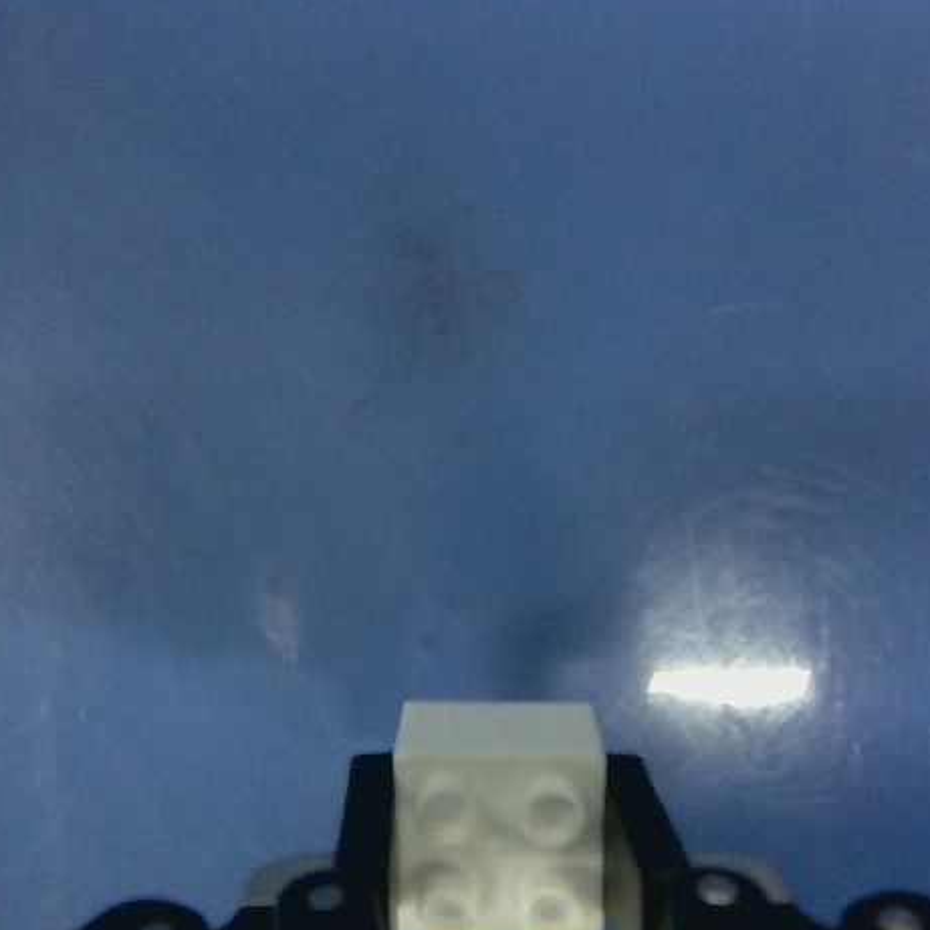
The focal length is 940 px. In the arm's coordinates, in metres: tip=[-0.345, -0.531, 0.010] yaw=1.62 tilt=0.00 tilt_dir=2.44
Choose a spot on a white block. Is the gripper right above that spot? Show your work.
White block: pixel (499, 820)
Going straight down, the gripper lands at: (505, 803)
Error right in the picture ≈ -0.003 m
Error up in the picture ≈ 0.007 m
Picture right, in the arm's axes = (cos(yaw), sin(yaw)) = (cos(1.62), sin(1.62)) = (-0.049, 0.999)
Picture up, in the arm's axes = (-sin(yaw), cos(yaw)) = (-0.999, -0.049)
Move = error right × picture right + error up × picture up = -0.003 × (-0.049, 0.999) + 0.007 × (-0.999, -0.049) = (-0.007, -0.003) m
New position = tip + move = (-0.345, -0.531) + (-0.007, -0.003) = (-0.352, -0.534) m
Distance to move = √((-0.007)² + (-0.003)²) = 0.008 m
Lined up (within 0.02 m)? 0.008 < 0.02, so yes
